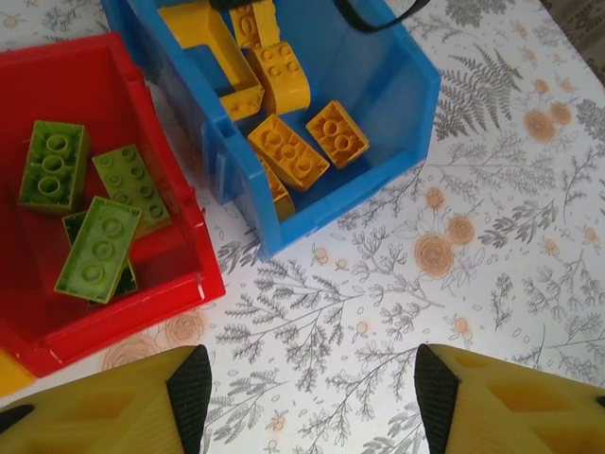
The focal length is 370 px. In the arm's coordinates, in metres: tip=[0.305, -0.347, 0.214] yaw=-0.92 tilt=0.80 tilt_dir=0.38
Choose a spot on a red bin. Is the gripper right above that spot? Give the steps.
Red bin: at (94, 330)
Going straight down, the gripper lands at: (243, 353)
Error right in the image ≈ -0.093 m
Error up in the image ≈ 0.015 m
Image right, in the arm's axes = (cos(yaw), sin(yaw)) = (cos(-0.92), sin(-0.92)) = (0.606, -0.796)
Image up, in the arm's axes = (-sin(yaw), cos(yaw)) = (0.796, 0.606)
Move = error right · image right + error up · image up = -0.093 · (0.606, -0.796) + 0.015 · (0.796, 0.606) = (-0.044, 0.083) m
Target = tip + move = (0.305, -0.347) + (-0.044, 0.083) = (0.261, -0.264) m
Length of the move = √((-0.044)² + 0.083²) = 0.094 m
Lined up (within 0.02 m)? 0.094 ≥ 0.02, so no
